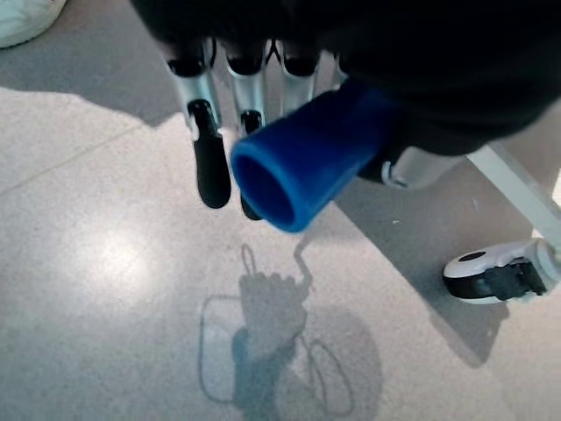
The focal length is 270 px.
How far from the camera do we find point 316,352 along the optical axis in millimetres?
361

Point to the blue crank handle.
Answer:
(301,158)

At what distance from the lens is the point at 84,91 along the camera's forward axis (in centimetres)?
41.1

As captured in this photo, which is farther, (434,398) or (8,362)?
(434,398)

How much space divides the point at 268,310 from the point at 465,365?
0.307 m

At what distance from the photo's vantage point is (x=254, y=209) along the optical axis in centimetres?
8.3

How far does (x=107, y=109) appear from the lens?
1.351 feet

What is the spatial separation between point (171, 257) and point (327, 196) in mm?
329

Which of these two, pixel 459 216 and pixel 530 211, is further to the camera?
pixel 459 216

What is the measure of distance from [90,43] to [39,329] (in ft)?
1.440

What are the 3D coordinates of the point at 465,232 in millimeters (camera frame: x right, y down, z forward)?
(327, 14, 506)

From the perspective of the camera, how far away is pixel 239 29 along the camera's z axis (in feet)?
0.226

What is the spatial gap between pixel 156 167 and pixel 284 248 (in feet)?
0.719

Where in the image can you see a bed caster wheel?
(492, 272)

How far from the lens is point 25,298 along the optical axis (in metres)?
0.300

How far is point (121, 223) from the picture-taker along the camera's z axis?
35.7 cm

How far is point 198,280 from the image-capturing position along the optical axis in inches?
14.00

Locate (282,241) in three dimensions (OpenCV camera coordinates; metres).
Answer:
(-0.007, 0.024, 0.406)

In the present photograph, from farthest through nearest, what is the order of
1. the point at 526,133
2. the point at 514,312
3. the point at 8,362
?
the point at 526,133
the point at 514,312
the point at 8,362
